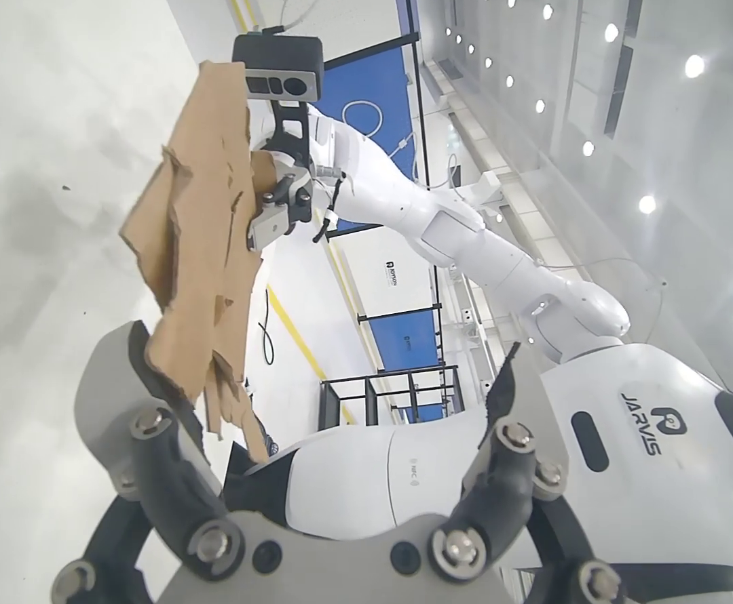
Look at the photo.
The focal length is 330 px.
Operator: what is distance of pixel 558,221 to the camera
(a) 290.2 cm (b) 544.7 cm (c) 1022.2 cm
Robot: (b)
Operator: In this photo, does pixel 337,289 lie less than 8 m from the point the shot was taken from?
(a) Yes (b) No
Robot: (a)
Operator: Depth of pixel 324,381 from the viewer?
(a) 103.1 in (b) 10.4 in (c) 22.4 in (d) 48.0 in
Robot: (a)
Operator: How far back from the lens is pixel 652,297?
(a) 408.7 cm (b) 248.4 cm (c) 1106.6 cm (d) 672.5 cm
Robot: (a)
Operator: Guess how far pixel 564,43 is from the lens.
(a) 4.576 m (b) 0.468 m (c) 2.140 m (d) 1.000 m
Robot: (a)
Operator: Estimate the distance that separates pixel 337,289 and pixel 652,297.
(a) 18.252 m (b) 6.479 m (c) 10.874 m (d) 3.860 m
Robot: (d)
